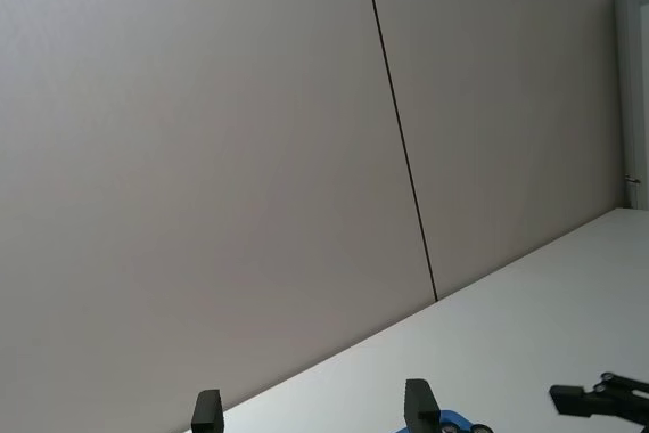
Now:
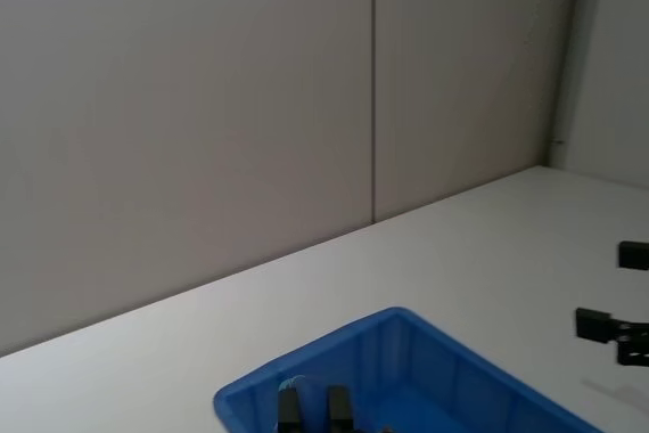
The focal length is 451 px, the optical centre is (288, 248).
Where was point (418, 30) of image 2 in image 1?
[445, 111]
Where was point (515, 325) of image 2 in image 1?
hidden
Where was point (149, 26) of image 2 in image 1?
[192, 172]
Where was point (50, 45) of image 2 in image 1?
[114, 206]
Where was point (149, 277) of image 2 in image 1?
[220, 386]
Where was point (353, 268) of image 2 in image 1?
[415, 356]
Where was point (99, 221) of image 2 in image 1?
[169, 343]
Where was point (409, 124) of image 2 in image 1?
[455, 199]
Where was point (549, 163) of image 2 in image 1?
[630, 204]
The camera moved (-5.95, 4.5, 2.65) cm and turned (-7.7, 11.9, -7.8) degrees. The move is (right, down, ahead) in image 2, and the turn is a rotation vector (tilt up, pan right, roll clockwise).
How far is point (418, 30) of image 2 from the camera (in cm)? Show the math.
In image 1: (445, 111)
Lens distortion: small
Corrected for the turn = (445, 111) rotated by (7.7, -11.9, 7.8) degrees = (371, 68)
Disparity in x = 371 - 418 = -47 px
Pixels from centre = 371 - 288 = 83 px
Depth = (focal length × move right - pixels from centre × move ahead) / disparity = (451 × (-5.95) - 83 × 2.65) / (-47) = (-2683.45 - 219.95) / (-47) = -2903.4 / (-47) = 61.8 cm
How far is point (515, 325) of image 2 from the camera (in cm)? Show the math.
In image 1: hidden, so can't triangulate
Depth ≈ 46.1 cm
